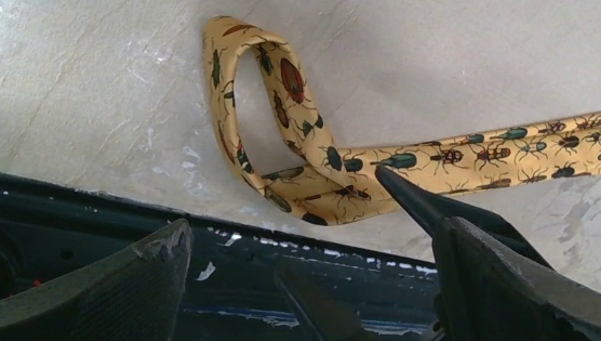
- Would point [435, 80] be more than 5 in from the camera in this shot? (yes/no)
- yes
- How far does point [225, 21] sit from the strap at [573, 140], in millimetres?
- about 277 mm
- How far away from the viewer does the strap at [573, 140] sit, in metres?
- about 0.339 m
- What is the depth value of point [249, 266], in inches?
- about 12.4 in
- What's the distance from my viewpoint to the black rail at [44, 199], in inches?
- about 9.8 in
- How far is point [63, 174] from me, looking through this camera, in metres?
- about 0.248 m
